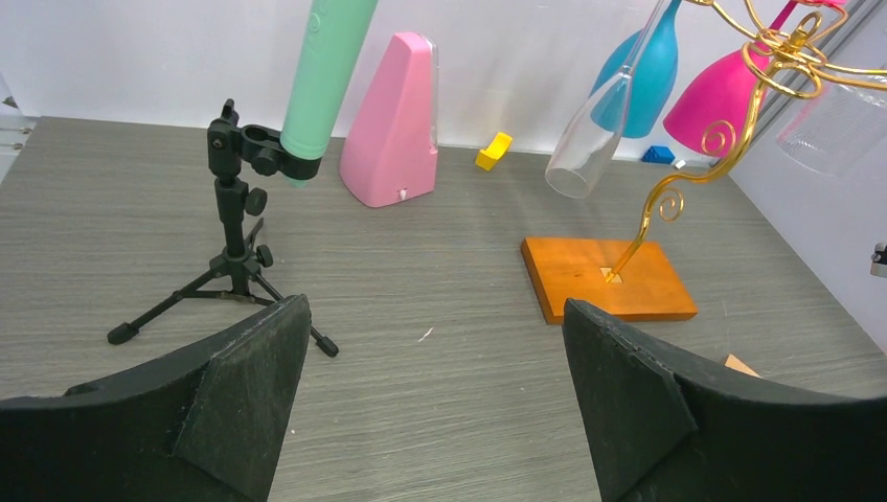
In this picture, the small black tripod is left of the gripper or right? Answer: Left.
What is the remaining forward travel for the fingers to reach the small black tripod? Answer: Around 16.9 centimetres.
